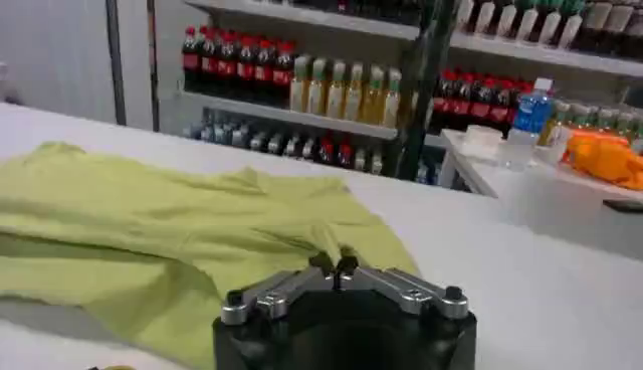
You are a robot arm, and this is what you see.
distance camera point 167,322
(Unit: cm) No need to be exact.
24 centimeters
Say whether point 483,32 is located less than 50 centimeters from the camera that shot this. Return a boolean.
false
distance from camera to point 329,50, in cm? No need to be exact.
148 centimeters
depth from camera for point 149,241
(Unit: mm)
297 millimeters
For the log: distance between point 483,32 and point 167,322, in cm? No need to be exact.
131 centimeters
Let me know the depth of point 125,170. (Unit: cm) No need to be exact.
42 centimeters
